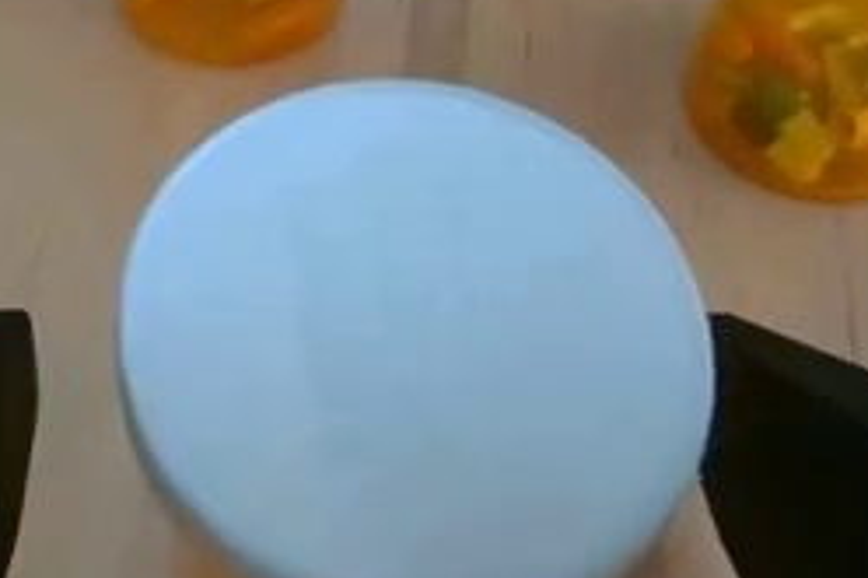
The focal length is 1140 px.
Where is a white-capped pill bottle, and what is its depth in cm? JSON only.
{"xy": [407, 397], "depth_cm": 8.1}
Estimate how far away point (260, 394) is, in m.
0.081
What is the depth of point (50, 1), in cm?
19.3
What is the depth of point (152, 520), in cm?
14.1
